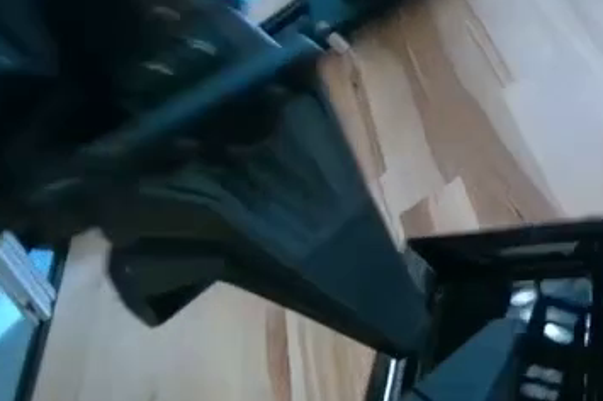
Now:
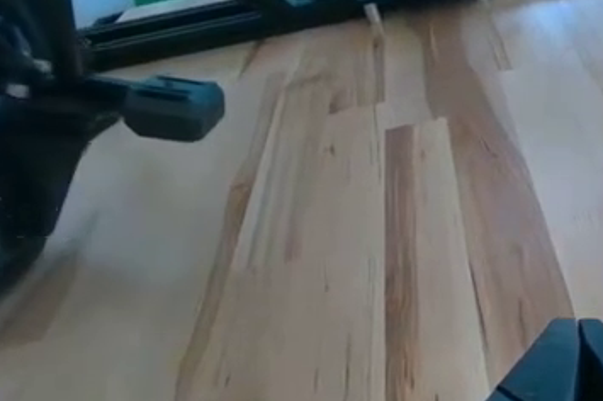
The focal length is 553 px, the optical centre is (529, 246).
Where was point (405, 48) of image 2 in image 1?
[387, 79]
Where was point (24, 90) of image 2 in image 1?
moved
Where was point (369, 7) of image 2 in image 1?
[332, 38]
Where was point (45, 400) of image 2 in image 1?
out of view
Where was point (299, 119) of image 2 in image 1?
hidden
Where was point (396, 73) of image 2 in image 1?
[388, 122]
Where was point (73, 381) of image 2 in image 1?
out of view
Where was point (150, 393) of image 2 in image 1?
out of view
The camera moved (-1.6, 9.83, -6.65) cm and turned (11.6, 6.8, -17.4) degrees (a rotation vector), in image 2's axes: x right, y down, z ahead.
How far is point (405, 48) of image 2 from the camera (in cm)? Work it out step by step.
Same point in image 1: (387, 79)
Lens distortion: small
With the camera's turn undone = (387, 79) rotated by (-11.6, -6.8, 17.4) degrees = (364, 147)
Parallax in y = 147 − 48 = 99 px
Pixels from centre = 147 − 246 = -99 px
Depth = (focal length × move down − pixels from centre × move ahead) / parallax = (553 × 9.83 − (-99) × (-6.65)) / 99 = (5435.99 − 658.35) / 99 = 4777.64 / 99 = 48.3 cm
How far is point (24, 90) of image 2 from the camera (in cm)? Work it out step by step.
Same point in image 1: it moved, so can't triangulate
Estimated depth ≈ 26.3 cm
